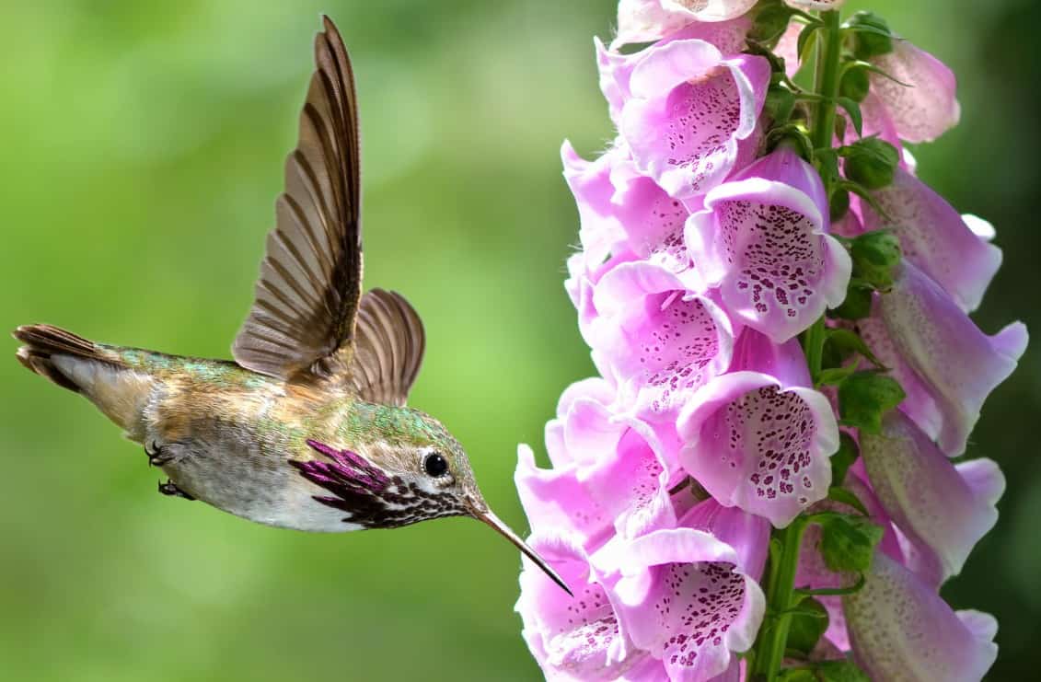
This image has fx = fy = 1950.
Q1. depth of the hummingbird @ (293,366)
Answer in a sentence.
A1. The z-distance from the camera to the hummingbird @ (293,366) is 10.7 inches.

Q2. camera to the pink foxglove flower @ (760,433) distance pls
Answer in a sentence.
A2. The distance from the camera to the pink foxglove flower @ (760,433) is 9.9 inches.

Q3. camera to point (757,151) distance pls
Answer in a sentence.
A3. The depth of point (757,151) is 10.0 inches.

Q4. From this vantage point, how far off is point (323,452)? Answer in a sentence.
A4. Point (323,452) lies at roughly 10.1 inches from the camera.

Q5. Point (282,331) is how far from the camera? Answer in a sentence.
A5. Point (282,331) has a depth from the camera of 10.7 inches.

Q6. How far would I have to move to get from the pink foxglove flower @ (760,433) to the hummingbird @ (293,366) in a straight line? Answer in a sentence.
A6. In the real scene, the pink foxglove flower @ (760,433) and the hummingbird @ (293,366) are separated by 2.6 inches, point to point.

